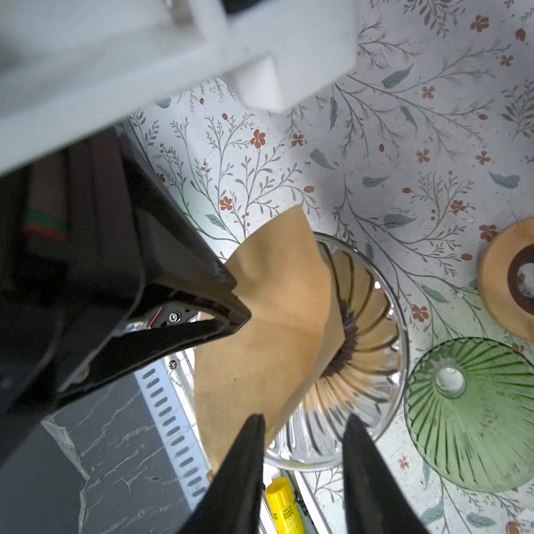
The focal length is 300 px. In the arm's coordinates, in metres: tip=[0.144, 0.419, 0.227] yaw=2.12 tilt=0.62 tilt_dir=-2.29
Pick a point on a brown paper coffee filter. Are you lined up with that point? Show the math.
Brown paper coffee filter: pixel (258, 370)
Going straight down, the gripper lands at: (328, 376)
Error right in the picture ≈ -0.034 m
Error up in the picture ≈ 0.004 m
Picture right, in the arm's axes = (cos(yaw), sin(yaw)) = (cos(2.12), sin(2.12)) = (-0.522, 0.853)
Picture up, in the arm's axes = (-sin(yaw), cos(yaw)) = (-0.853, -0.522)
Move = error right · picture right + error up · picture up = -0.034 · (-0.522, 0.853) + 0.004 · (-0.853, -0.522) = (0.014, -0.031) m
Goal = tip + move = (0.144, 0.419) + (0.014, -0.031) = (0.158, 0.388) m
Length of the move = √(0.014² + (-0.031)²) = 0.034 m
Lined up (within 0.02 m)? 0.034 ≥ 0.02, so no
